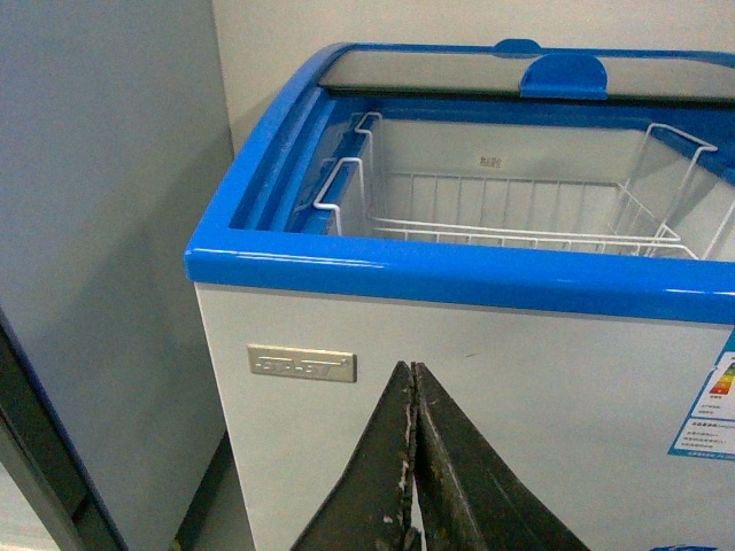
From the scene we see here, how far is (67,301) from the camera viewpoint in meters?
0.488

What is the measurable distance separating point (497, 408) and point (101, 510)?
21.68 inches

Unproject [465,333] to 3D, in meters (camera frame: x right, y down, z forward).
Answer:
(0.057, 0.029, 0.263)

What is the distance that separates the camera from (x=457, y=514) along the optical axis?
2.56 inches

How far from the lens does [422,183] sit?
0.758 metres

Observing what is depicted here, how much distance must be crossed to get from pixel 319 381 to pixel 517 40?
0.595 metres

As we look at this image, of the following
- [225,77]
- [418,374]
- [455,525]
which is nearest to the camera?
[455,525]

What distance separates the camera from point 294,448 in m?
0.335

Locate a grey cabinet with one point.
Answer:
(103, 230)

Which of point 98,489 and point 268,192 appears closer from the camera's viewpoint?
point 268,192

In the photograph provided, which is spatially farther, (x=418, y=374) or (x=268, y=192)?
(x=268, y=192)

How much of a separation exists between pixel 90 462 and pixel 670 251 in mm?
749

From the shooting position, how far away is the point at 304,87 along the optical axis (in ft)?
1.456

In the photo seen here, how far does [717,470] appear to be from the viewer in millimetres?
300

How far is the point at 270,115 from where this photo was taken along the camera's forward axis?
1.295 ft

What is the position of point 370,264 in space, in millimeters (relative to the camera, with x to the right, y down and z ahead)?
(2, -9, 247)

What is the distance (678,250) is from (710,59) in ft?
0.874

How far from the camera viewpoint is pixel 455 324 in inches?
10.26
